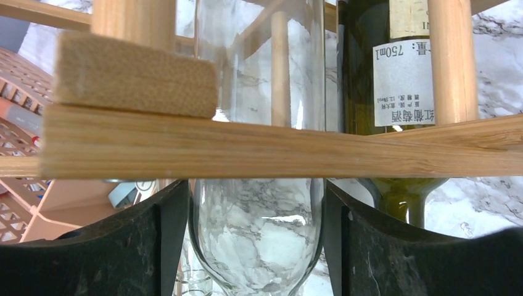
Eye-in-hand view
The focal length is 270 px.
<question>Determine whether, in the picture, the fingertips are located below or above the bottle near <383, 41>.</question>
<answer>below</answer>
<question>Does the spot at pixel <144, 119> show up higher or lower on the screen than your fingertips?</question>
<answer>higher</answer>
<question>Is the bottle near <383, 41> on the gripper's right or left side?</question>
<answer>right</answer>
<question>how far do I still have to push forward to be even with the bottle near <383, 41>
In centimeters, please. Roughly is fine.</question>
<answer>6 cm</answer>
